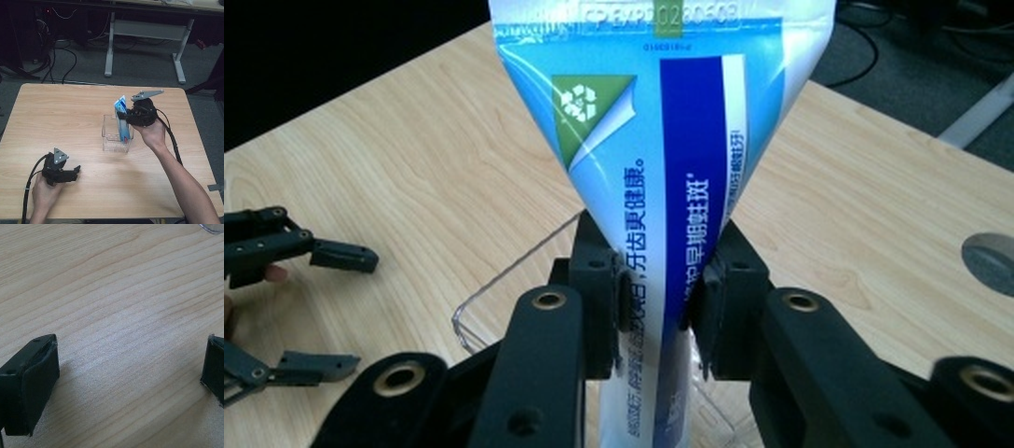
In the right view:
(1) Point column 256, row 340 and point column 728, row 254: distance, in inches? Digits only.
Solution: 14
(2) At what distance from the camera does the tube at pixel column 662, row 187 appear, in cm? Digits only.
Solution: 8
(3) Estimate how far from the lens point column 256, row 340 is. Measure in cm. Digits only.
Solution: 28
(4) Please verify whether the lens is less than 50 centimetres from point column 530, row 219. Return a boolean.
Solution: true
